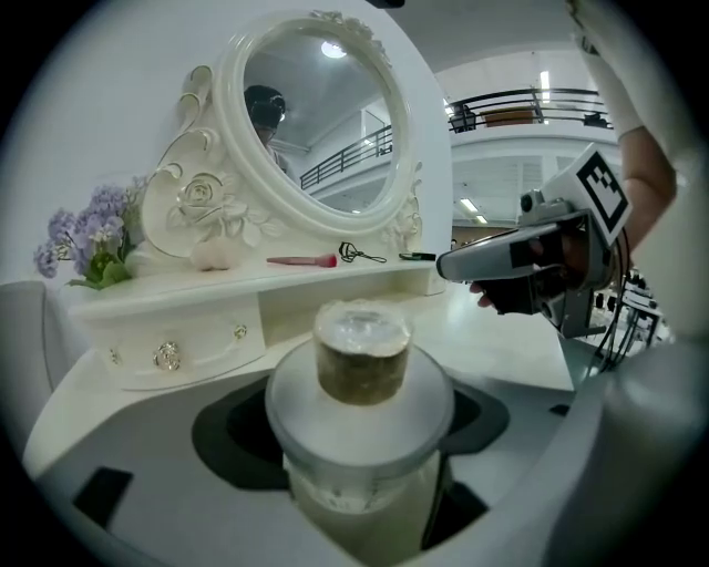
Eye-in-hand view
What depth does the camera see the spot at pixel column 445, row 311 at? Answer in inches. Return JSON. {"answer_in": 12.1}
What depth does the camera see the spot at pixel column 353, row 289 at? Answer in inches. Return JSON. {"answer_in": 14.3}
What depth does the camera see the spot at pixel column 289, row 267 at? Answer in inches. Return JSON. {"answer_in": 7.9}
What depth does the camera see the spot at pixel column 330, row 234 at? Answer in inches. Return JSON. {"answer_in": 12.0}
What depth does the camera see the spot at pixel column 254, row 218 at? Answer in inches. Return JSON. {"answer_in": 8.6}
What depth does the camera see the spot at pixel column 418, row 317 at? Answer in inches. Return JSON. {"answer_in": 11.1}
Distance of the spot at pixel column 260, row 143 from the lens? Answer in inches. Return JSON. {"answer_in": 7.3}
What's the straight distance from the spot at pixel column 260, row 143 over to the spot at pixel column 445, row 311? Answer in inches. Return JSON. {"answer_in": 17.0}
